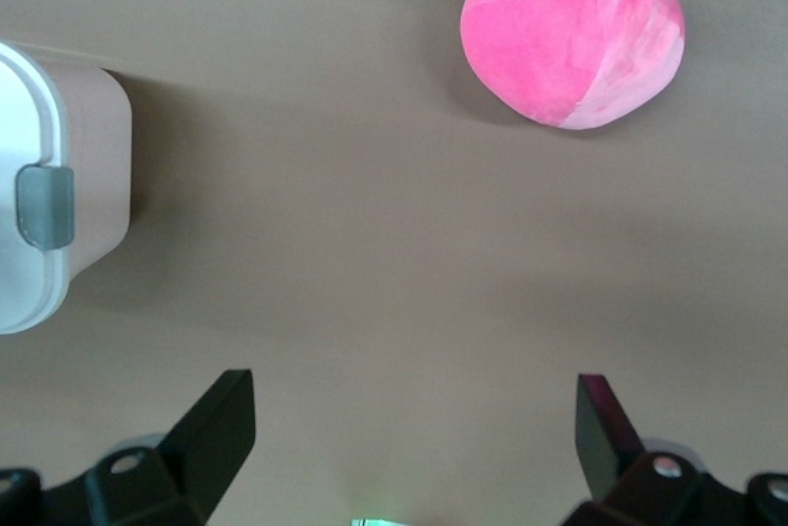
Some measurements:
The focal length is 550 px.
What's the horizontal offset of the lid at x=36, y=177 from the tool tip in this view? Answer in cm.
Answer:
Estimate: 30.8 cm to the left.
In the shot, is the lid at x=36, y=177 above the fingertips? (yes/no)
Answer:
Yes.
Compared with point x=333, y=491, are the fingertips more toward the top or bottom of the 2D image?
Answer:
The fingertips are nearer the top of the 2D image than point x=333, y=491.
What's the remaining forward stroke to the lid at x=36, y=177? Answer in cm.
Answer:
About 25.9 cm, forward only.
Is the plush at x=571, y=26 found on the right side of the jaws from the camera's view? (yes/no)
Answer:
Yes.
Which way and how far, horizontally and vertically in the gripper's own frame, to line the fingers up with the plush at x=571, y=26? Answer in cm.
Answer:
Move 9.4 cm to the right and 14.7 cm up.
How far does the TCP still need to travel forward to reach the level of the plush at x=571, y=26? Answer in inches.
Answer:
Roughly 9.5 in.
